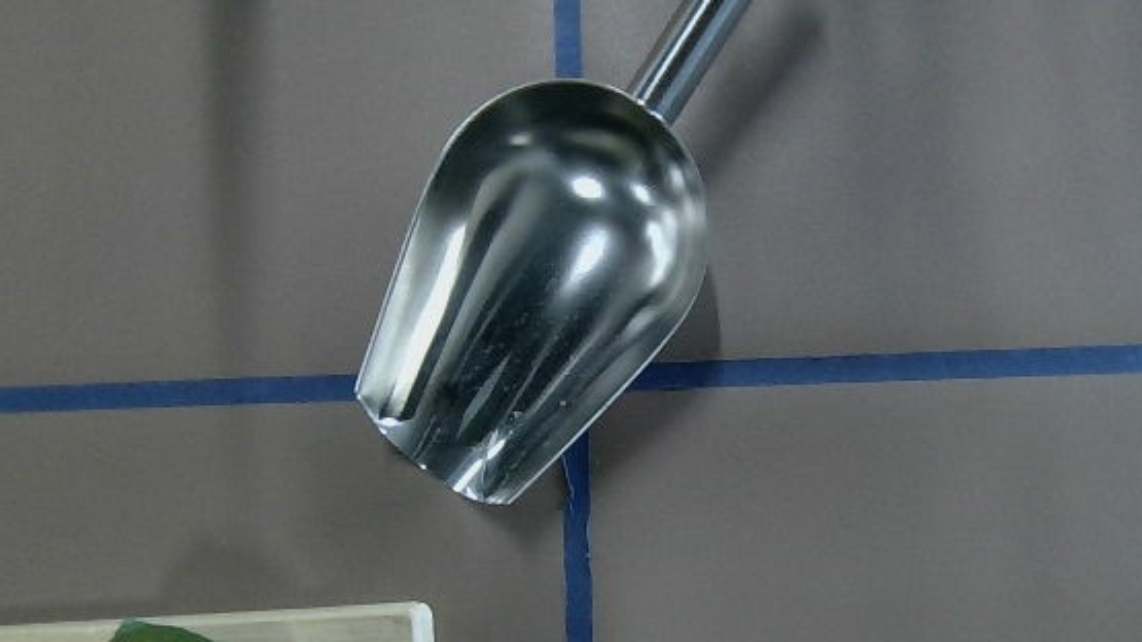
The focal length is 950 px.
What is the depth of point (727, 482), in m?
0.348
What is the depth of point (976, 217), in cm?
34.6
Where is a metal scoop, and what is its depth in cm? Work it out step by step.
Location: (556, 247)
Opposite edges: (443, 155), (707, 256)
Size in the image = √((707 − 443)² + (256 − 155)²) = 283 px
Real size ≈ 9.4 cm
Depth = focal length × real size / size in the image = 950 × 9.4 / 283 = 31.6 cm
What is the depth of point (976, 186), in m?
0.347
